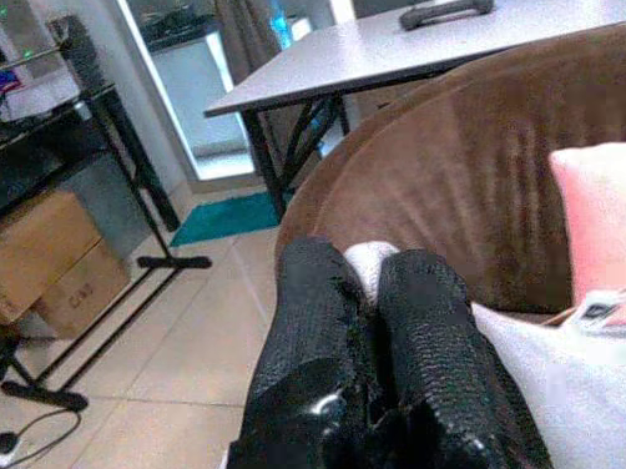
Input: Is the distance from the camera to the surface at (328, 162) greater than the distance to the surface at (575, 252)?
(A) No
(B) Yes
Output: (B)
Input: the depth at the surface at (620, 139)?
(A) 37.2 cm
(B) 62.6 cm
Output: (B)
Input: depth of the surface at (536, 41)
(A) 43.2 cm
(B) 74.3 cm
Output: (B)
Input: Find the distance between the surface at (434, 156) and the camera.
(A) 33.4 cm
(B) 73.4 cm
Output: (B)
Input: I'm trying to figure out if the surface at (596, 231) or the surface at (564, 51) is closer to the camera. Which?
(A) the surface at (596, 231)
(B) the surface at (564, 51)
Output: (A)
